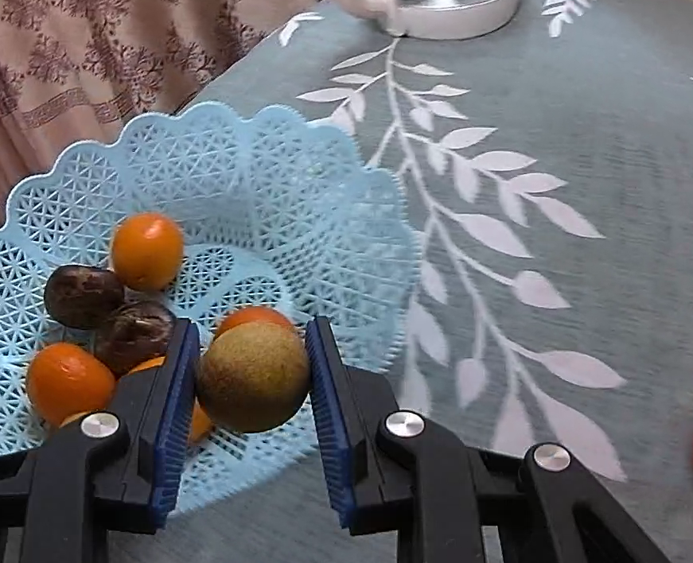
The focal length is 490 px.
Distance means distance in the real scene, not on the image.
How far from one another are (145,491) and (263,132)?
8.55 inches

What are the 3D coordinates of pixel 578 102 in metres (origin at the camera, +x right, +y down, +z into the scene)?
(0.166, -0.115, 0.297)

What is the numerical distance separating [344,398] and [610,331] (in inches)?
6.35

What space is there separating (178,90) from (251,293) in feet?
2.376

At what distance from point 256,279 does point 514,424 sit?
0.468 feet

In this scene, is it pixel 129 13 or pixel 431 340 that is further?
pixel 129 13

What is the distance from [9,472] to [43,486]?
0.016m

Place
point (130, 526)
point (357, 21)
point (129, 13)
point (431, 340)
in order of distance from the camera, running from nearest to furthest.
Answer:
point (130, 526) → point (431, 340) → point (357, 21) → point (129, 13)

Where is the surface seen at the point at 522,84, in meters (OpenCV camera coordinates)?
(0.132, -0.134, 0.318)

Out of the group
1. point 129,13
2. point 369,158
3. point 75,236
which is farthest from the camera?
point 129,13

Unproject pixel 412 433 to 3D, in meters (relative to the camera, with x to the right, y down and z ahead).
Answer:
(0.012, 0.027, 0.083)

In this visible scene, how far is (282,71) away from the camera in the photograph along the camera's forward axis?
365 mm

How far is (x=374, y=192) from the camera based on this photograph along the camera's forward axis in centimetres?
21.5

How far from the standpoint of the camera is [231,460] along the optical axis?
0.169 metres

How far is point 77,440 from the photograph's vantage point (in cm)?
7.2

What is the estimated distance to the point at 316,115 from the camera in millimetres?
322

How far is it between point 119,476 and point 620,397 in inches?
7.45

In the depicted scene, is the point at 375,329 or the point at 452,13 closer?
the point at 375,329

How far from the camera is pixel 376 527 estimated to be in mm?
75

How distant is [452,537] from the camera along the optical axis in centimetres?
6.1

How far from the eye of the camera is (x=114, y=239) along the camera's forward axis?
22.5 cm

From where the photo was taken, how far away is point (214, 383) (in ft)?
0.354

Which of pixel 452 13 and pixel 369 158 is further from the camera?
pixel 452 13
